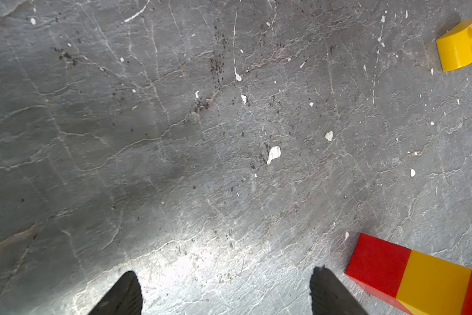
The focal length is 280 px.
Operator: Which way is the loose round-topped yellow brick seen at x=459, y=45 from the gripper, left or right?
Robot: right
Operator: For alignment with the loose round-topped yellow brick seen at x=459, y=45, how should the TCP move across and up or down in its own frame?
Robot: right: 22.3 cm / up: 3.7 cm
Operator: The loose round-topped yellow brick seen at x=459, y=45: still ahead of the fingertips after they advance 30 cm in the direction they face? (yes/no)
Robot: no
